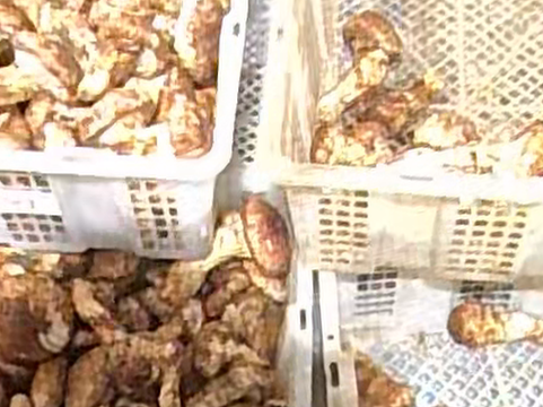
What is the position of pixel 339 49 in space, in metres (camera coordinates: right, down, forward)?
(0.071, -0.162, 0.916)

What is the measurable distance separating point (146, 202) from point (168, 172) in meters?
0.070

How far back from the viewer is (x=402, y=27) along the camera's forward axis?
954mm

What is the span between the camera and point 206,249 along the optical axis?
2.631ft

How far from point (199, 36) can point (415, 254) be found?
275mm

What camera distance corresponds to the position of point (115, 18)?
2.645 feet

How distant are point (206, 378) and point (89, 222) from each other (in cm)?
17.3

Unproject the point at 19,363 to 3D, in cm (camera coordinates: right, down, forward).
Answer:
(-22.3, 14.1, 76.7)

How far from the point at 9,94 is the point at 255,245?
0.263 m

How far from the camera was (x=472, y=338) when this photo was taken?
0.896 m

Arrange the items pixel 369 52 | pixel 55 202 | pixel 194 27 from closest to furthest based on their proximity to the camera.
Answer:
pixel 55 202 → pixel 194 27 → pixel 369 52

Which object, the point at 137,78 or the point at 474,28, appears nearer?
the point at 137,78

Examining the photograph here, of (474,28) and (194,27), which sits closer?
(194,27)

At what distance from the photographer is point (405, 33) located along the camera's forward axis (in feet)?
3.113

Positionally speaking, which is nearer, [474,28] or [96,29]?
[96,29]

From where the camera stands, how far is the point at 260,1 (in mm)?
994

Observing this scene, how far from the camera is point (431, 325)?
0.905 meters

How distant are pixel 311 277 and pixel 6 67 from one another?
32.0 centimetres

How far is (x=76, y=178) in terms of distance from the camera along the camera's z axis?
0.673 meters

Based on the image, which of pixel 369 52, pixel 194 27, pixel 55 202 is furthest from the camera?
pixel 369 52

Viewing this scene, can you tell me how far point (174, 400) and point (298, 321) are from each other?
0.125 meters

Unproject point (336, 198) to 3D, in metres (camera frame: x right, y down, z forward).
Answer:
(0.049, -0.004, 0.670)

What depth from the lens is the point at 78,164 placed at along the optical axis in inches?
25.98
